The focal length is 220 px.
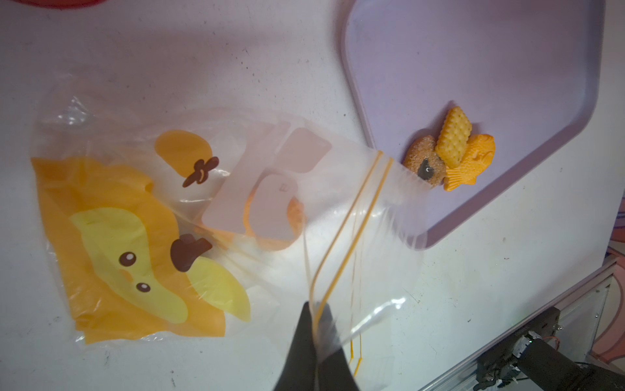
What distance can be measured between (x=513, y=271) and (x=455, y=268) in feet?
0.455

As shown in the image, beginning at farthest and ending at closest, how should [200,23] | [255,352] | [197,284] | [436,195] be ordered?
[436,195], [255,352], [197,284], [200,23]

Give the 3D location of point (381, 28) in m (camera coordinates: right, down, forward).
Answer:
(0.053, -0.118, 0.169)

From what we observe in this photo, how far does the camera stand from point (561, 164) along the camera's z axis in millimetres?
307

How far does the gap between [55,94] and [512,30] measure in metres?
0.363

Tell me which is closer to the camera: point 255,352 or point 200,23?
point 200,23

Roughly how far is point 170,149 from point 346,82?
0.133 metres

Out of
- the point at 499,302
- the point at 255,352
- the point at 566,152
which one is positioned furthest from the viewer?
the point at 499,302

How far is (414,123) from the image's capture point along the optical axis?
0.666ft

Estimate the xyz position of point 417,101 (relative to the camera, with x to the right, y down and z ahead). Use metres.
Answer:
(0.094, -0.077, 0.197)

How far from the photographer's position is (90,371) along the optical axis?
0.160 meters

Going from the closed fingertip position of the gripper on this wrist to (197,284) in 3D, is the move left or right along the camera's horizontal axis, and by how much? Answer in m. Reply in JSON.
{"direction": "left", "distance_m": 0.083}

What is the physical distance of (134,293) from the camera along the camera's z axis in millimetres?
142

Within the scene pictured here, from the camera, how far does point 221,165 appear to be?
0.152 meters

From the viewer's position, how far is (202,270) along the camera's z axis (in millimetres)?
157

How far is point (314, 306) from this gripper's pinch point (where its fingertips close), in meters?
0.008

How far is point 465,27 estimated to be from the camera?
0.195 m

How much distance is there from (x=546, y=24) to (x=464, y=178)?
17.2 centimetres

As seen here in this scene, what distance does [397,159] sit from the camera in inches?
8.16

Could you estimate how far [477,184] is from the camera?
255 millimetres

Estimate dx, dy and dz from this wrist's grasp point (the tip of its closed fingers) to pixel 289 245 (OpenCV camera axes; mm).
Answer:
(-20, -8, 92)

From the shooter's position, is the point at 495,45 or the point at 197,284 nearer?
the point at 197,284

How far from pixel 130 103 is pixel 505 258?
457mm

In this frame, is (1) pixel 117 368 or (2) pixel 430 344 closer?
(1) pixel 117 368

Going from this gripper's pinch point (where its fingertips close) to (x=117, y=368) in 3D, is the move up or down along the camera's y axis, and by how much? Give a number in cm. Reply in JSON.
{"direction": "down", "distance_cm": 7.6}

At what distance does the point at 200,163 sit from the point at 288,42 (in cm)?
9.8

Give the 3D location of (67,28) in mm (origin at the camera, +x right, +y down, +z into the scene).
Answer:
(-128, -80, 113)
